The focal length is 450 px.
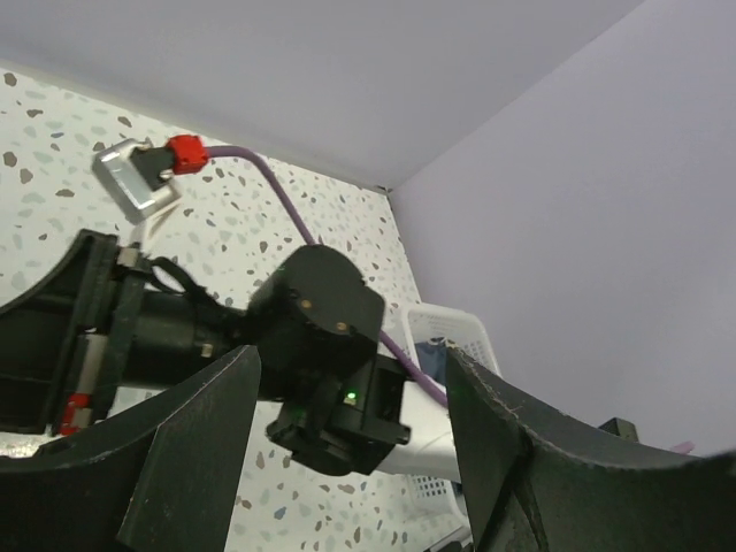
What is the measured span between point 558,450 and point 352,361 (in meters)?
0.194

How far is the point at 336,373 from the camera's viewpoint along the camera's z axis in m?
0.265

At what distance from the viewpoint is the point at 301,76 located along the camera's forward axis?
0.717 m

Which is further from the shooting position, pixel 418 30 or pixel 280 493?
pixel 418 30

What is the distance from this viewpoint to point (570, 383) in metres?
0.817

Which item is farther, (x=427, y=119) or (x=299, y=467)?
(x=427, y=119)

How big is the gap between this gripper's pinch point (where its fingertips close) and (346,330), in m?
0.085

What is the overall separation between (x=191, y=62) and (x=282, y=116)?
18.3 centimetres

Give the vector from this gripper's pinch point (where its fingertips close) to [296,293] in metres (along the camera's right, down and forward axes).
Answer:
(-0.032, -0.017, 0.077)

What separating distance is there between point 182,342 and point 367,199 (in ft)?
2.626

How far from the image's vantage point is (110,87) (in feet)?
2.051

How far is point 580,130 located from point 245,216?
635 millimetres

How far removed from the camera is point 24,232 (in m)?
0.475

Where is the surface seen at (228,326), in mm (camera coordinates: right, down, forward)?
(-87, 27, 264)

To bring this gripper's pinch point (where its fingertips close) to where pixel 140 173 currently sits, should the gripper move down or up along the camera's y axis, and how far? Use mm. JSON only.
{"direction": "up", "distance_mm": 83}

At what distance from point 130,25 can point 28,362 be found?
52.0 cm

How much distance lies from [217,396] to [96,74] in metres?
0.679

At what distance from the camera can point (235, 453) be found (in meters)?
0.120

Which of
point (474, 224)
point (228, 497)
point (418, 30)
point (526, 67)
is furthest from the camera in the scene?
point (474, 224)

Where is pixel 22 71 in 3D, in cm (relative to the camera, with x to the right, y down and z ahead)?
(-43.8, -25.8, 55.1)

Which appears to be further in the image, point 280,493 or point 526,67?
point 526,67

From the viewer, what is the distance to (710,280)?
690mm

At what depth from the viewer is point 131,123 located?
63.5 cm

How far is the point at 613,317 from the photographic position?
77.9 cm

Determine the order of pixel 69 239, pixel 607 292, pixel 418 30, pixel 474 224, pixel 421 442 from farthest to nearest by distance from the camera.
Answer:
pixel 474 224, pixel 607 292, pixel 418 30, pixel 69 239, pixel 421 442

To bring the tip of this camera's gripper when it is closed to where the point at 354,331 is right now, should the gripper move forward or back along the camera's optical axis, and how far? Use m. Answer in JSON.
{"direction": "forward", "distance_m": 0.090}

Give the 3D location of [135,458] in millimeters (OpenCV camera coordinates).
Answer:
(-37, 28, 69)
